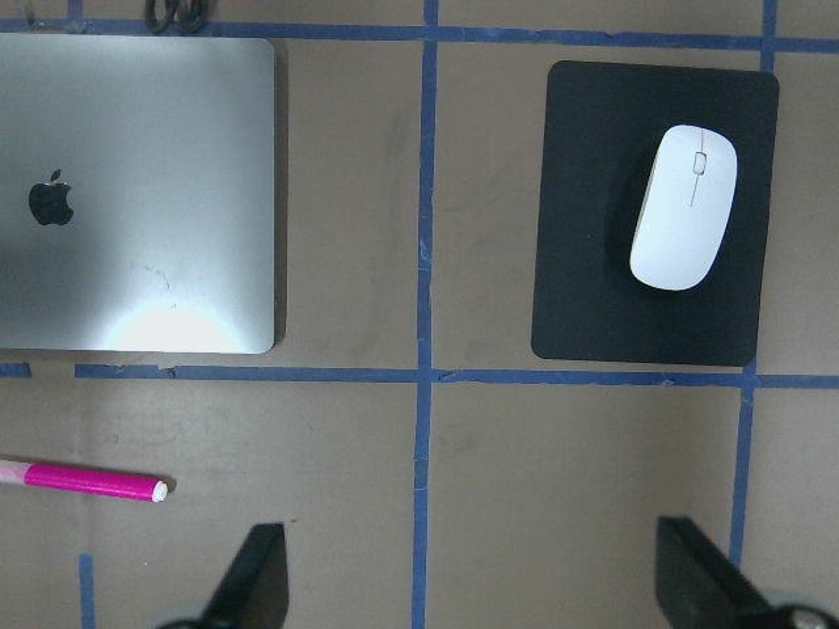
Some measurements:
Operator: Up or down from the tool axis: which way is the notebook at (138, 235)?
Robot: up
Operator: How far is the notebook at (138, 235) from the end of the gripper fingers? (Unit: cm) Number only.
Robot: 35.4
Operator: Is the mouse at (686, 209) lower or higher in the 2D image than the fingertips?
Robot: higher
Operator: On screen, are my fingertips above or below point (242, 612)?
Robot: above
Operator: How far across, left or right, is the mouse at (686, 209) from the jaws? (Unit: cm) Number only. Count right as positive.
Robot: 16.6
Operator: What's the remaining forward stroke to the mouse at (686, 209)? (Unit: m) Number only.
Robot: 0.266
